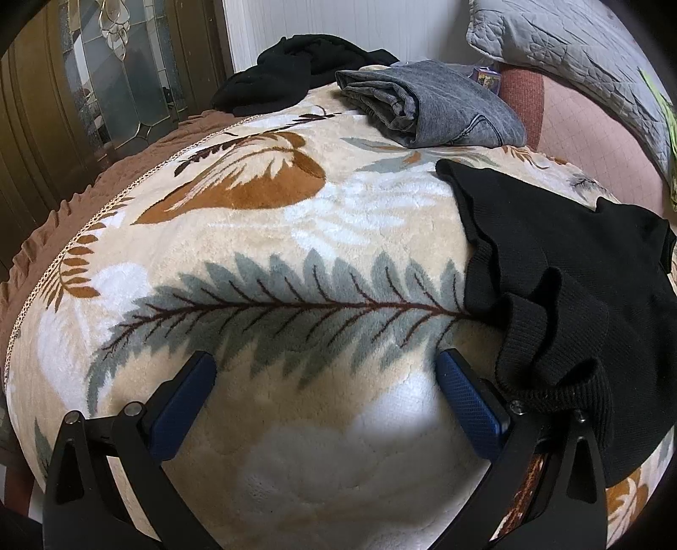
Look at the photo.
How far does the camera sit from the point at column 251, row 169? Reply in plain English.
Answer:
The camera is 17.6 cm from the point at column 251, row 169.
The point at column 332, row 317 and the point at column 418, row 203: how much farther off is the second one? Reply in plain English.
Answer:
About 3.8 cm.
The point at column 169, row 89 closer than the point at column 353, row 257?
Answer:
no
Which of the point at column 131, row 358 or the point at column 430, row 172 is the shorter distance from the camera? Reply in plain English.
Answer:
The point at column 131, row 358 is in front.
